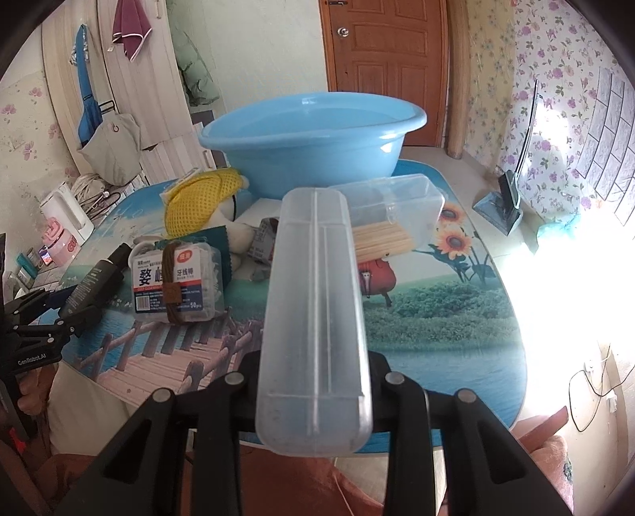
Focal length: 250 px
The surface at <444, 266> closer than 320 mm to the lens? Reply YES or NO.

YES

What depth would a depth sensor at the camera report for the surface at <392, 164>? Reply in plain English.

It's about 234 mm away.

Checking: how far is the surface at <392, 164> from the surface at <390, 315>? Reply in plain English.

I get 158 mm.

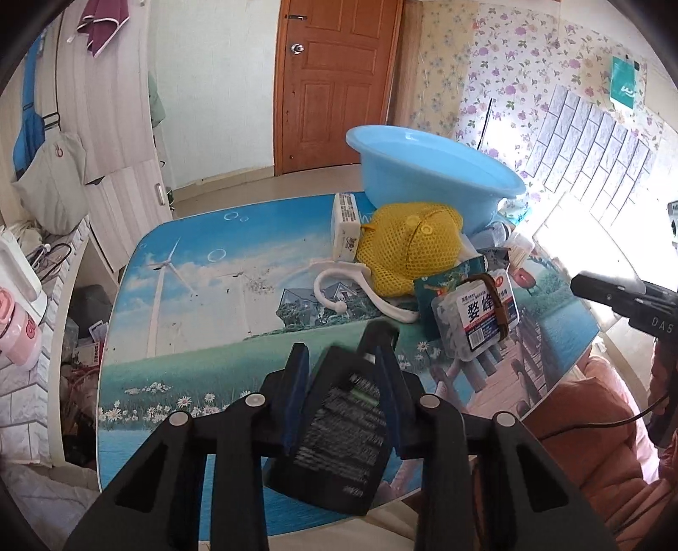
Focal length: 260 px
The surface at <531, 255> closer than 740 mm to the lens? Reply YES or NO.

YES

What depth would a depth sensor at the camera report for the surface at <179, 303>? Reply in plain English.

It's about 204 mm away.

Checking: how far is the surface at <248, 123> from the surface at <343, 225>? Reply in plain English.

I get 1497 mm.

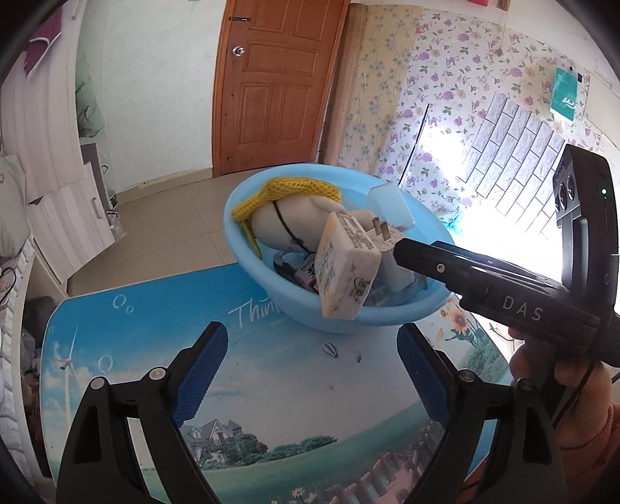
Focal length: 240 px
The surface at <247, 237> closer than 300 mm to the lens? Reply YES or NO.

YES

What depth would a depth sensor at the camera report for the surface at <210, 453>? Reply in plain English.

It's about 133 mm away.

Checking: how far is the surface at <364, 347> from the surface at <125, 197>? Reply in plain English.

I get 1612 mm.

